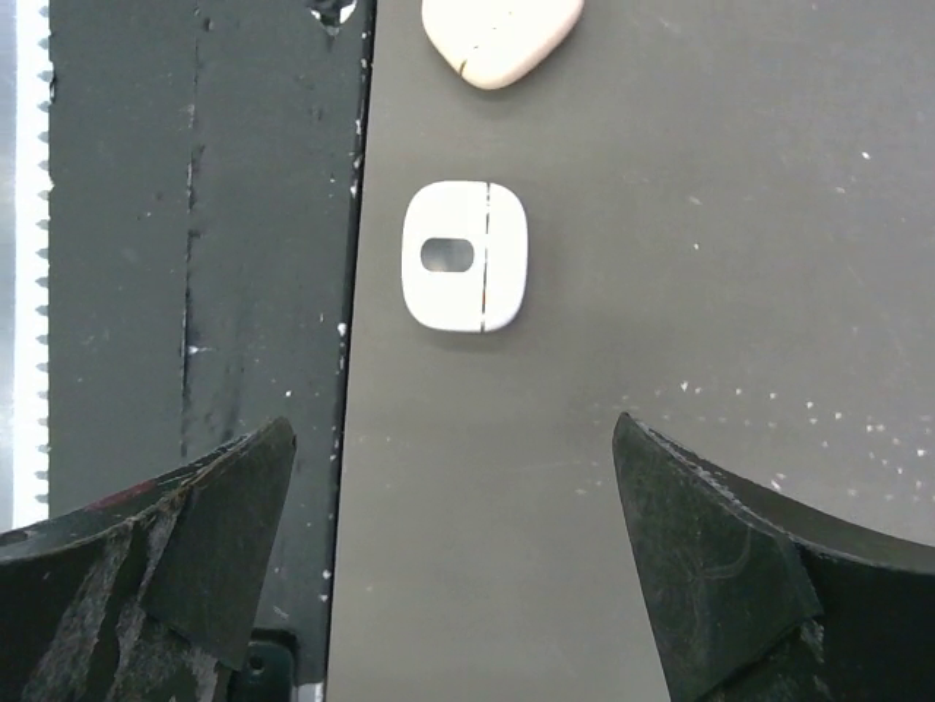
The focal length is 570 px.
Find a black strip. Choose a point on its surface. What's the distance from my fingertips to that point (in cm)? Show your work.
Where the fingertips would meet: pixel (453, 433), depth ≈ 14.9 cm
Black strip: pixel (197, 220), depth ≈ 21.7 cm
Forward = object depth - fingertip depth = 21.7 - 14.9 = 6.8 cm
Right of the fingertips ≈ -9.9 cm
Down from the fingertips ≈ -7.2 cm
Distance = √(forward² + right² + down²) = √(6.8² + (-9.9)² + (-7.2)²) = 14.0 cm
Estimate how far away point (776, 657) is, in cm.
7.2
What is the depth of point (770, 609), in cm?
7.4
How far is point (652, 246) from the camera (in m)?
0.222
